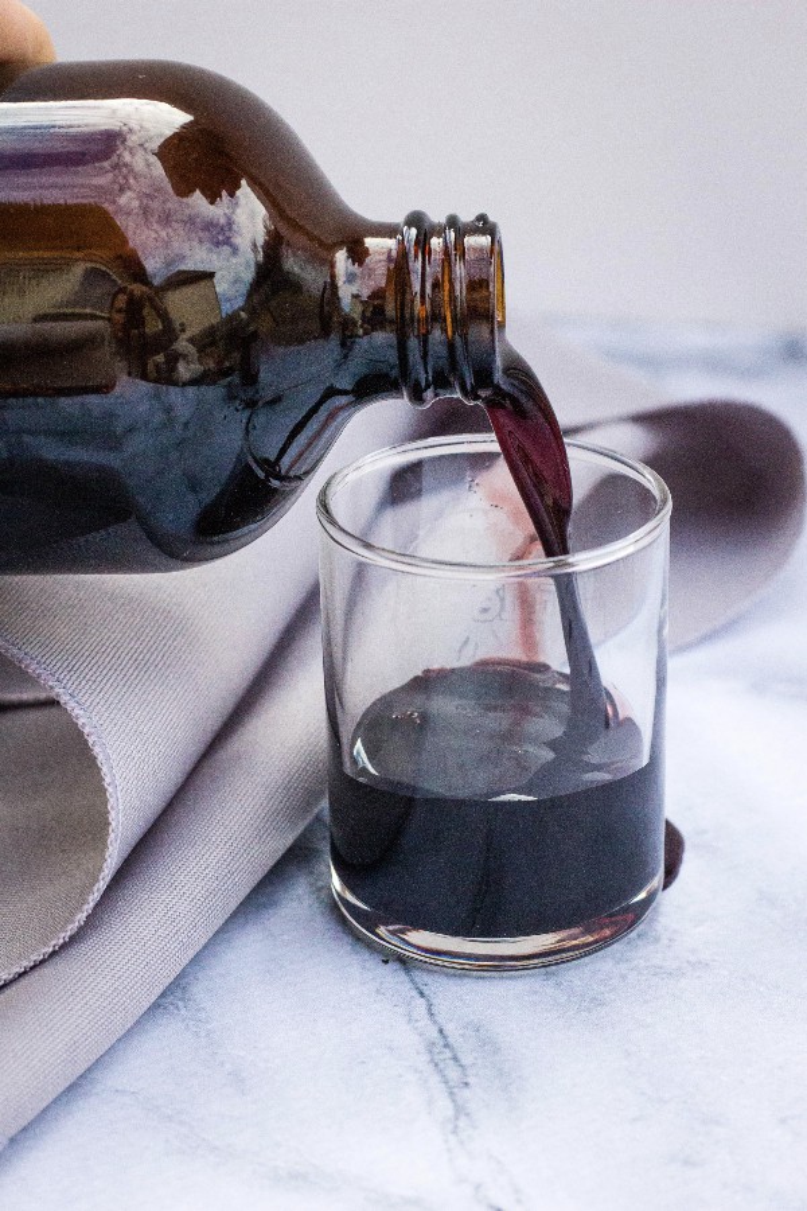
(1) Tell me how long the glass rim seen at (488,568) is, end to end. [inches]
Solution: I'd guess 2.1 in.
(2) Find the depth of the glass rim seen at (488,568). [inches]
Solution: Roughly 13.6 in from the viewpoint.
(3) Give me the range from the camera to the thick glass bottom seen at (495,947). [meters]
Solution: Looks like 0.365 m.
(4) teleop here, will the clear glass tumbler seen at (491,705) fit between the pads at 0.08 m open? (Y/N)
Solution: Y.
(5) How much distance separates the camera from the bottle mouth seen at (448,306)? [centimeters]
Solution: Roughly 34.6 cm.
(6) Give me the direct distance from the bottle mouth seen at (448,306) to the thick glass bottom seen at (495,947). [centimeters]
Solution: My estimate is 9.8 cm.
